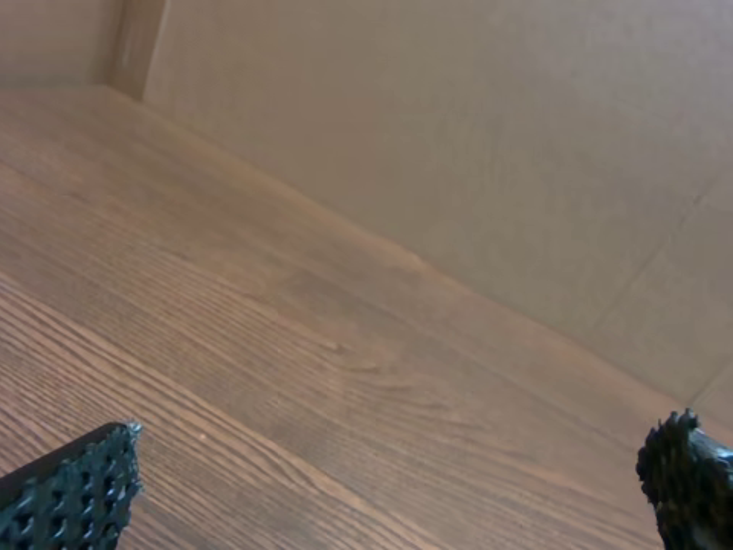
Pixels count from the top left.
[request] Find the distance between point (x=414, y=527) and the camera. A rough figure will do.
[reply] 30 cm
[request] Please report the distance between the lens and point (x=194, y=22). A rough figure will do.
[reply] 64 cm
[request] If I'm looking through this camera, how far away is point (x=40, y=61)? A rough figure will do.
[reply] 62 cm
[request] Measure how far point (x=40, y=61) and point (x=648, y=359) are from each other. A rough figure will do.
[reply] 84 cm
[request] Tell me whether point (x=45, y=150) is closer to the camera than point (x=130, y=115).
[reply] Yes
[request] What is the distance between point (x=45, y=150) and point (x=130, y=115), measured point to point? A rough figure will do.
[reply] 18 cm
